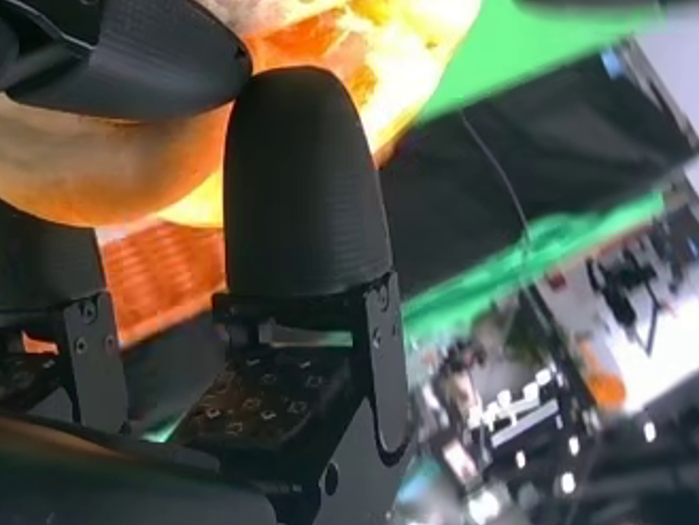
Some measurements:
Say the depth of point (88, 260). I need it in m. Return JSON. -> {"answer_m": 0.138}
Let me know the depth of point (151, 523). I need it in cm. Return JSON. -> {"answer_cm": 6.8}
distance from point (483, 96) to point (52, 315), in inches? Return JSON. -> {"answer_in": 38.9}
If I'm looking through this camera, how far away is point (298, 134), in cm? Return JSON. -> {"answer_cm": 11.0}
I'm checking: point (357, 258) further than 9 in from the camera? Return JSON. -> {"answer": false}
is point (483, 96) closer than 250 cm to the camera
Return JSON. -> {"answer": true}
